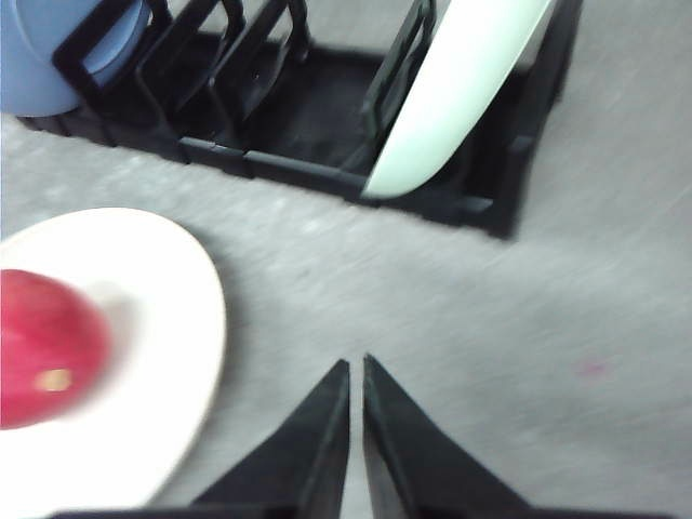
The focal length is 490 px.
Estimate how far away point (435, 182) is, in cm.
26.4
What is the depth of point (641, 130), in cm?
28.9
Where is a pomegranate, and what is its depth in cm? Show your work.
Pixel: (43, 348)
Opposite edges: (55, 280), (55, 413)
Span in pixels = 413 − 280 = 133 px
Actual span ≈ 6.4 cm
Depth = focal length × actual span / span in pixels = 490 × 6.4 / 133 = 23.6 cm
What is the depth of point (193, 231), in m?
0.317
